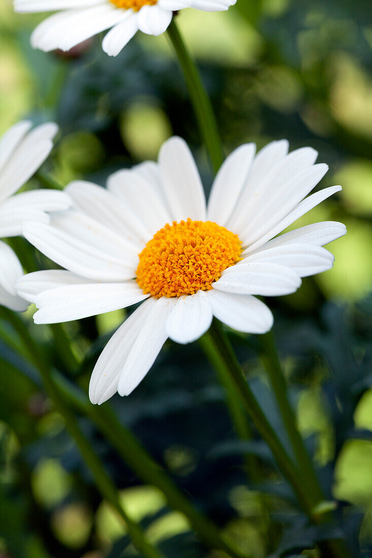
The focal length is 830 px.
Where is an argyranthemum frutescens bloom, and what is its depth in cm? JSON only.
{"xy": [178, 251], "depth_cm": 12.5}
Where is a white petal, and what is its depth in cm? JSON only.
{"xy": [85, 301], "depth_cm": 11.7}
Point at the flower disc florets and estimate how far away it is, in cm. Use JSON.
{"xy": [186, 257], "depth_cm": 12.4}
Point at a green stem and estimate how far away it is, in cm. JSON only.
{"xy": [251, 405], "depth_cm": 12.0}
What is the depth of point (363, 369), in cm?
16.0
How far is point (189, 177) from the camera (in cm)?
13.8
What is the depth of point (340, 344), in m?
0.163
